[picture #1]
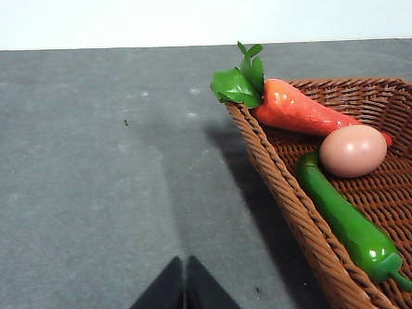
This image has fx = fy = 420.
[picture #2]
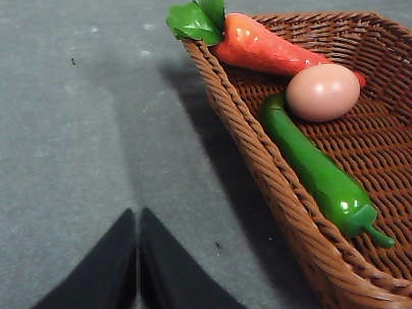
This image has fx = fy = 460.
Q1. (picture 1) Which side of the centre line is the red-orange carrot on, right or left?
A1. Right

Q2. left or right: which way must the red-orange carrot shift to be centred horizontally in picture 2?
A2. Left

